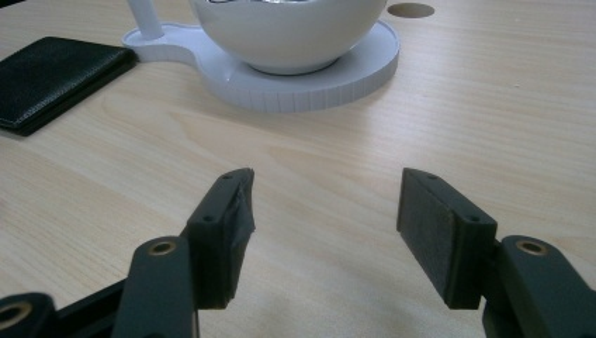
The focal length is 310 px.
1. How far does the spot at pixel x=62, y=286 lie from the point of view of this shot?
about 5.2 in
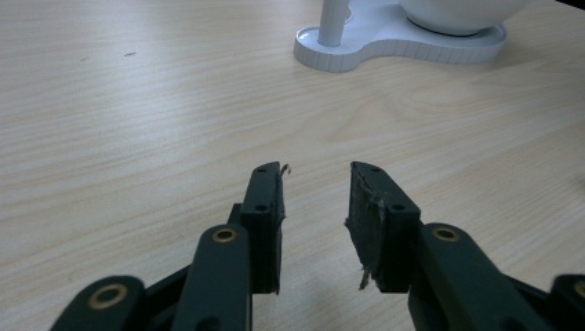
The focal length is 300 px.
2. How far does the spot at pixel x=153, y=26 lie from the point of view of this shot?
about 10.8 in
